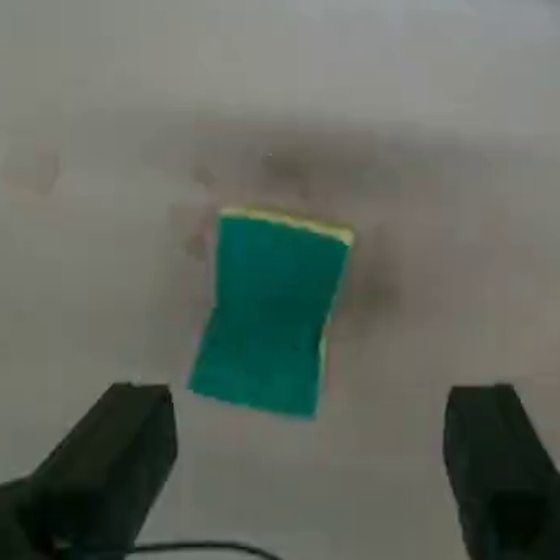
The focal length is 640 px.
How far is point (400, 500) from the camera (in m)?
0.386
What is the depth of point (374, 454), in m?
0.379
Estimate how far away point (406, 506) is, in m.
0.387
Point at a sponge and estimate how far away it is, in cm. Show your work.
Position in the image: (279, 262)
Opposite edges: (247, 404), (289, 214)
Size in pixels = √((289 − 247)² + (404 − 214)²) = 195 px
Physical size ≈ 10.4 cm
Distance from the camera = focal length × physical size ÷ size in pixels = 640 × 10.4 ÷ 195 = 34.1 cm
